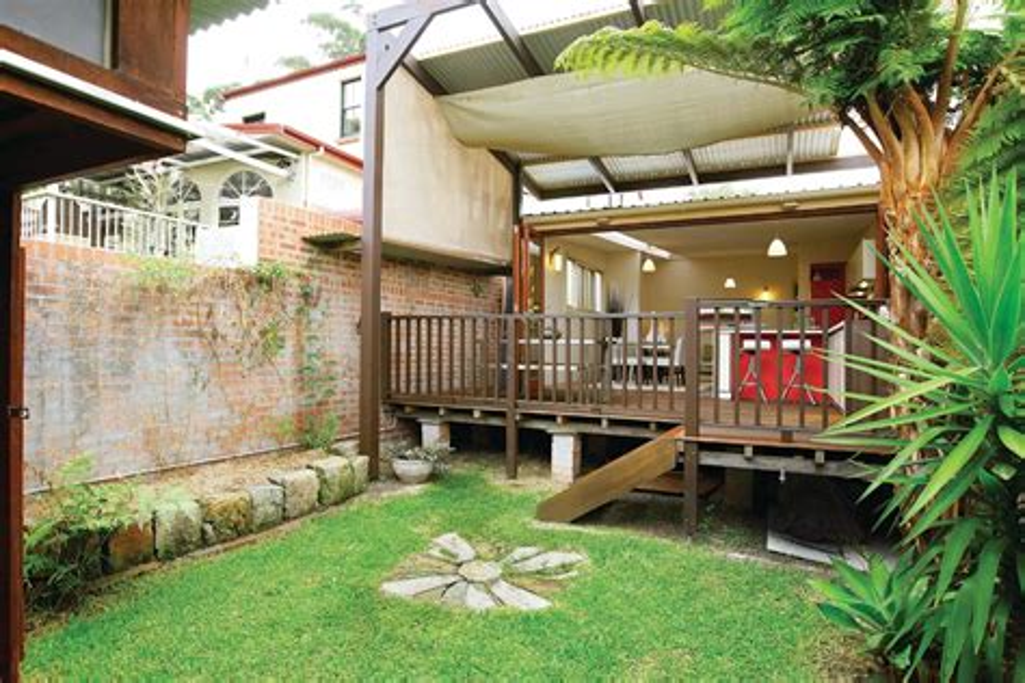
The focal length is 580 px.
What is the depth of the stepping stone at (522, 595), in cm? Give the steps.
Edges: (492, 583), (547, 608)
True span ~ 38.6 cm
Span in the image = sqrt((547 - 492)**2 + (608 - 583)**2) = 60 px
Distance = focal length * true span / span in the image = 580 * 38.6 / 60 = 373.1 cm
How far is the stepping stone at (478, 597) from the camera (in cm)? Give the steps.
Edges: (464, 603), (496, 604)
True span ~ 20.6 cm
Span in the image = sqrt((496 - 464)**2 + (604 - 603)**2) = 32 px
Distance = focal length * true span / span in the image = 580 * 20.6 / 32 = 373.4 cm
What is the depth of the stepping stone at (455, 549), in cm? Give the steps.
Edges: (431, 540), (476, 556)
True span ~ 37.9 cm
Span in the image = sqrt((476 - 431)**2 + (556 - 540)**2) = 48 px
Distance = focal length * true span / span in the image = 580 * 37.9 / 48 = 458.0 cm
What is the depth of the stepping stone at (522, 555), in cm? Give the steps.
Edges: (500, 562), (540, 547)
True span ~ 33.3 cm
Span in the image = sqrt((540 - 500)**2 + (562 - 547)**2) = 43 px
Distance = focal length * true span / span in the image = 580 * 33.3 / 43 = 449.2 cm
